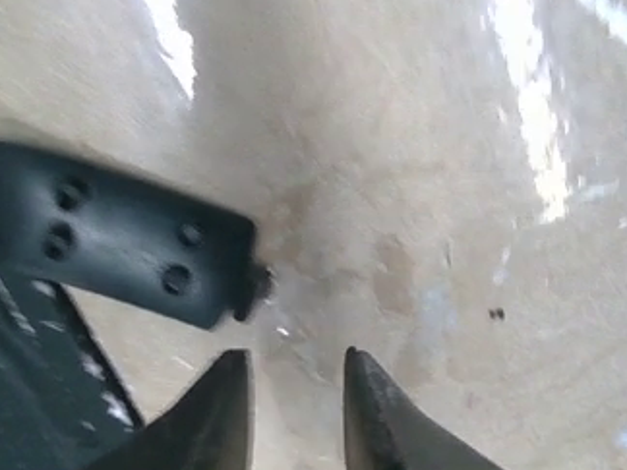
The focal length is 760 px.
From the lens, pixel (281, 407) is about 176 mm away.
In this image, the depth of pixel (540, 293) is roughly 164 mm.
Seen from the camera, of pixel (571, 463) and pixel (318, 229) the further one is pixel (571, 463).
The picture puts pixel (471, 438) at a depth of 181 mm.
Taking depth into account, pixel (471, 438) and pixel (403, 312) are 40 mm apart.
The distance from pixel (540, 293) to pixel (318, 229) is 50 mm.
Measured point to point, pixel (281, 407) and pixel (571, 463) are 73 mm apart.
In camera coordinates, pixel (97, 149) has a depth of 149 mm.
